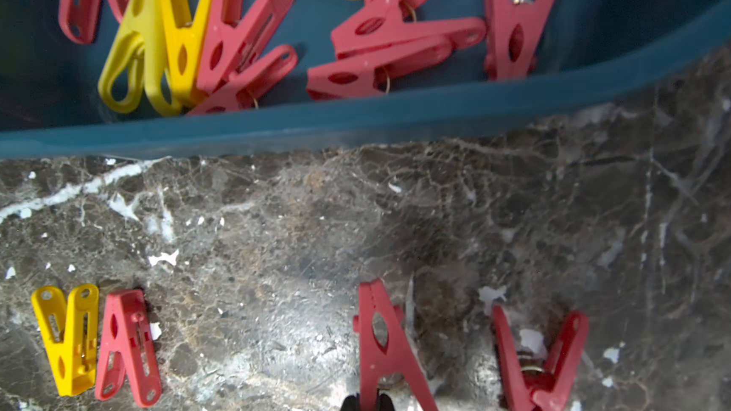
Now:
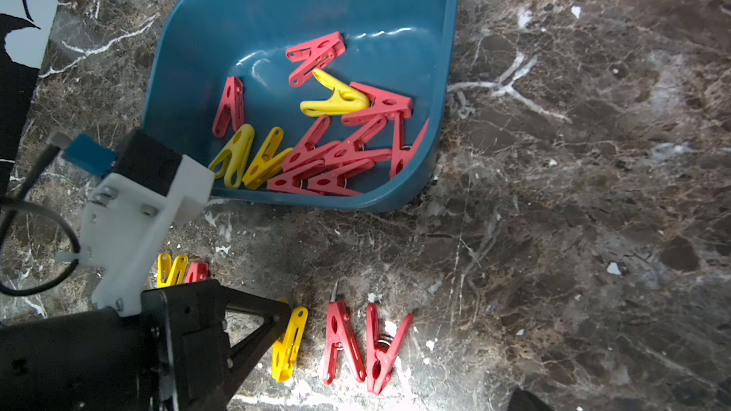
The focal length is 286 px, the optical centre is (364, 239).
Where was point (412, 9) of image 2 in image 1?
out of view
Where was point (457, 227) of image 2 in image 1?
[643, 139]
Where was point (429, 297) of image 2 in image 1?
[600, 275]
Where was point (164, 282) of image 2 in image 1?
[61, 341]
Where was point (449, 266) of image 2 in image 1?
[635, 212]
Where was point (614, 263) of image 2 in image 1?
out of view
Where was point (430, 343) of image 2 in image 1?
[612, 352]
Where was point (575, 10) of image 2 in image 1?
out of view
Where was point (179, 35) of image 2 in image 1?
out of view
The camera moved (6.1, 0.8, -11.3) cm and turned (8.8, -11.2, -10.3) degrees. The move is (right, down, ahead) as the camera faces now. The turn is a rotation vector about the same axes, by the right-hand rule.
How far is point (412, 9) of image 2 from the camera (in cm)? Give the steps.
Same point in image 1: out of view, so can't triangulate
Estimated depth ≈ 21.2 cm
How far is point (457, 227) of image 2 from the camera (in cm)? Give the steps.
Same point in image 1: (643, 139)
Lens distortion: small
Without the rotation = (643, 139) rotated by (-8.8, 11.2, 10.3) degrees = (781, 234)
Parallax in x = 781 - 457 = 324 px
Pixels from centre = 781 - 364 = 417 px
Depth = (focal length × move right - pixels from centre × move ahead) / parallax = (286 × 6.1 - 417 × (-11.3)) / 324 = (1744.6 - (-4712.1)) / 324 = 6456.7 / 324 = 19.9 cm
